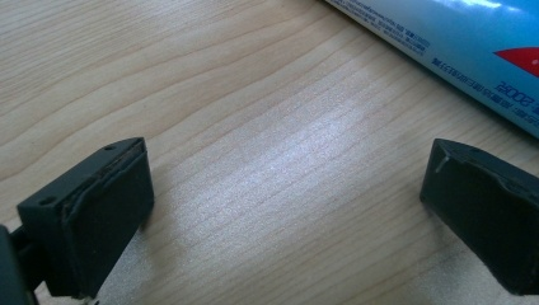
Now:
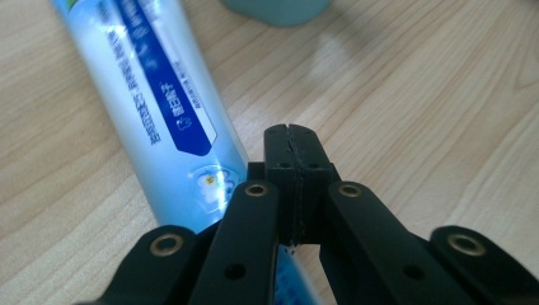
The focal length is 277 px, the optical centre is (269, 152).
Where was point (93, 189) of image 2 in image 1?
[286, 49]
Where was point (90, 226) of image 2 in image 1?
[283, 76]
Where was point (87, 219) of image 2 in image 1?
[280, 69]
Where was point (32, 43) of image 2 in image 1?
out of view
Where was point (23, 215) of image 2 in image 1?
[227, 57]
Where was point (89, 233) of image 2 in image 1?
[282, 81]
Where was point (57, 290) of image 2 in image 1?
[252, 119]
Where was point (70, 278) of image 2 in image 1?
[263, 113]
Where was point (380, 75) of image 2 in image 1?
out of view
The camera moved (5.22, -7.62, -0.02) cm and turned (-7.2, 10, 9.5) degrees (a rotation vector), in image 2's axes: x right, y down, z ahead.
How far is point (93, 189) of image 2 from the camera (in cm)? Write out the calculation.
In image 1: (286, 49)
Lens distortion: small
Corrected for the turn = (286, 49) rotated by (7.2, -10, -9.5) degrees = (216, 9)
Disparity in y = 9 - 189 = -180 px
Pixels from centre = 9 - 152 = -143 px
Depth = (focal length · move down - pixels from centre · move ahead) / disparity = (277 · (-7.62) - (-143) · (-0.02)) / (-180) = (-2110.74 - 2.86) / (-180) = -2113.6 / (-180) = 11.7 cm
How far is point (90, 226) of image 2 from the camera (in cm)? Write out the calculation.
In image 1: (283, 76)
Lens distortion: small
Corrected for the turn = (283, 76) rotated by (7.2, -10, -9.5) degrees = (218, 39)
Disparity in y = 39 - 226 = -187 px
Pixels from centre = 39 - 152 = -113 px
Depth = (focal length · move down - pixels from centre · move ahead) / disparity = (277 · (-7.62) - (-113) · (-0.02)) / (-187) = (-2110.74 - 2.26) / (-187) = -2113 / (-187) = 11.3 cm
